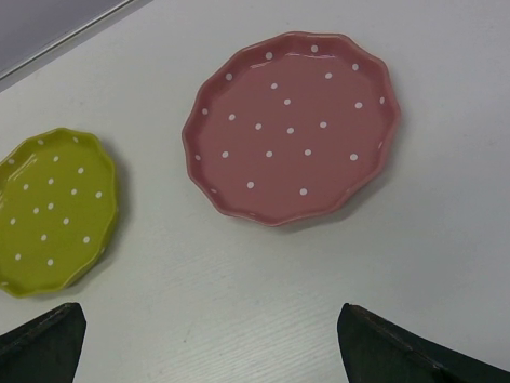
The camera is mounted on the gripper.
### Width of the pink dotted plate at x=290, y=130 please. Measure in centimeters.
19.1 centimeters.

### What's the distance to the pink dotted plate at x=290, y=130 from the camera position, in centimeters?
39.5 centimeters.

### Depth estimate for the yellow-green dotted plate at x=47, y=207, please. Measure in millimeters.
475 millimeters.

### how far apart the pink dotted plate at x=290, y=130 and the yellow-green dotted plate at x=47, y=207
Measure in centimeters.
27.6 centimeters.

